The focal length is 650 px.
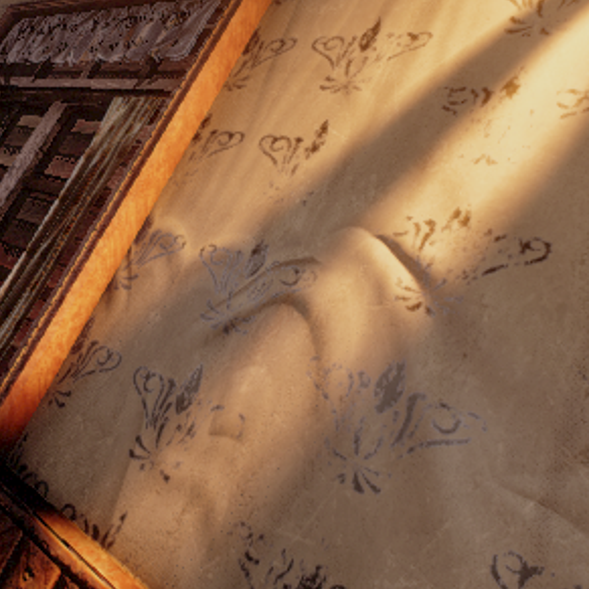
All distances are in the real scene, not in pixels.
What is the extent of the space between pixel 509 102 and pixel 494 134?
0.08m

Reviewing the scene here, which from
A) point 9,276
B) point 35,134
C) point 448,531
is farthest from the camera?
point 35,134

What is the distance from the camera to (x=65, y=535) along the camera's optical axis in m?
1.36

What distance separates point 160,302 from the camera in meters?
1.57

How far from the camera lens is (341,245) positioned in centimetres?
142

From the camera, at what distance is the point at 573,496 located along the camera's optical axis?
1066 millimetres

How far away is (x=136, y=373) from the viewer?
4.94 ft

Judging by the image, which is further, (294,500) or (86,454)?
(86,454)

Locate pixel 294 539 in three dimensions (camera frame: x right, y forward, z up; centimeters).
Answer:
(-1, 120, -41)

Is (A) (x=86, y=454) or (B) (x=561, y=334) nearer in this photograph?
(B) (x=561, y=334)

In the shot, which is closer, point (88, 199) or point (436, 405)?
point (436, 405)

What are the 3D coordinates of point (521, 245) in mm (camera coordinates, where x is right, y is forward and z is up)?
(387, 1257, 97)

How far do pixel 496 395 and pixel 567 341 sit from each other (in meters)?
0.14

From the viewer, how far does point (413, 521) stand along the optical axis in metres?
1.13

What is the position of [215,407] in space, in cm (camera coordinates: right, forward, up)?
(-17, 138, -23)

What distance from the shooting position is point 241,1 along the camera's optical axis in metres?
1.85

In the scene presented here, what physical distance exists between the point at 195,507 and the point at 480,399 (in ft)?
1.83

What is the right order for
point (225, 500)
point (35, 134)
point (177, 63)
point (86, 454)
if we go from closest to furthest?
point (225, 500), point (86, 454), point (35, 134), point (177, 63)

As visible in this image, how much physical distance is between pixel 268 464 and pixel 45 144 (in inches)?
59.8

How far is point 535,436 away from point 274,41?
1256 mm

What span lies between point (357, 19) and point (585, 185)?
0.79 m

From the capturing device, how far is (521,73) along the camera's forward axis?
1.42 m

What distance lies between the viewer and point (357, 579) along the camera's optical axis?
1.13 metres
